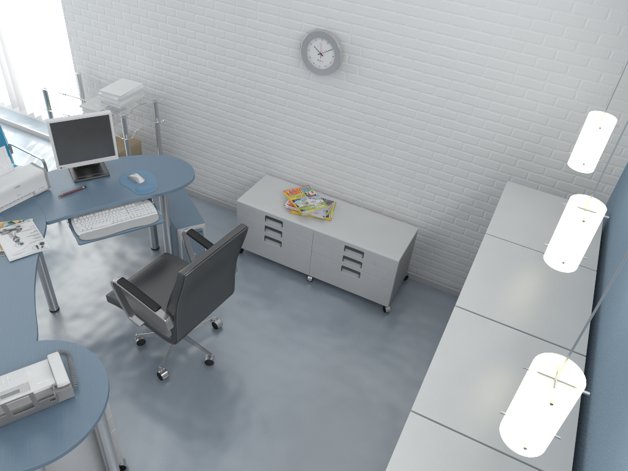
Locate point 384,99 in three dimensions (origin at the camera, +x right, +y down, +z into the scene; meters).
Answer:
(0.45, -0.86, 3.45)

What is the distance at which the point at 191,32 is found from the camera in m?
3.85

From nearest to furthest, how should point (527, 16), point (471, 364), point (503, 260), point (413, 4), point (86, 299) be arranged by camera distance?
point (471, 364)
point (503, 260)
point (527, 16)
point (413, 4)
point (86, 299)

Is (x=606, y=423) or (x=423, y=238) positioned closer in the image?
(x=606, y=423)

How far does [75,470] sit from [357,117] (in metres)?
2.56

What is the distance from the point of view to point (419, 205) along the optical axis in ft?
12.3

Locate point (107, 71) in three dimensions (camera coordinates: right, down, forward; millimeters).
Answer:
(-1685, -1336, 4428)

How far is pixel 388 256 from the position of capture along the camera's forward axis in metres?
3.52

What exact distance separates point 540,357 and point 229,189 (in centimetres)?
352

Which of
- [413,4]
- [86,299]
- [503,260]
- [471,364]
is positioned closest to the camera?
[471,364]

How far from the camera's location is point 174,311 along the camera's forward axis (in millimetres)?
2773

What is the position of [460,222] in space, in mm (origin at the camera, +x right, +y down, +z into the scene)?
(992, -89, 3672)

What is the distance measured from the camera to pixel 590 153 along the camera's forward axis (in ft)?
8.03

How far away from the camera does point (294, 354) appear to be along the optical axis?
3436 mm

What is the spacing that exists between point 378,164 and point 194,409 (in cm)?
196

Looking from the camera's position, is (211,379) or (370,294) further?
(370,294)

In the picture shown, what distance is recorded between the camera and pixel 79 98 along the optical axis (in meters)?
4.11

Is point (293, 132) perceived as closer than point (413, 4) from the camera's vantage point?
No

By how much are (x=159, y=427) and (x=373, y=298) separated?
1611mm

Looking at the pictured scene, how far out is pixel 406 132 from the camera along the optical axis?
350 centimetres

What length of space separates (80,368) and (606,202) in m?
2.93

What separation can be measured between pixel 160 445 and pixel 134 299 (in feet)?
2.63

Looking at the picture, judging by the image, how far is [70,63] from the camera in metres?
4.64
